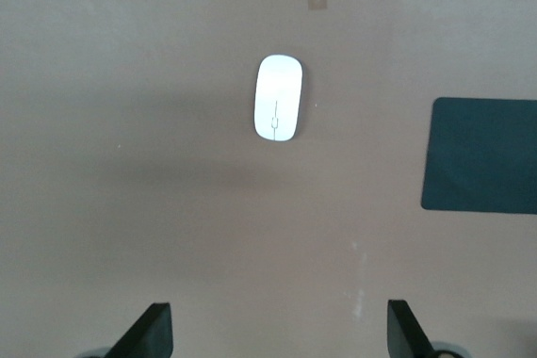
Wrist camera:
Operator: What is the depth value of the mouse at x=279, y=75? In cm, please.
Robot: Somewhere near 46.9 cm.
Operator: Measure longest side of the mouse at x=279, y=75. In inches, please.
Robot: 4.4 in.
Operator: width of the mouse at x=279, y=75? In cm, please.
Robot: Around 5.7 cm across.
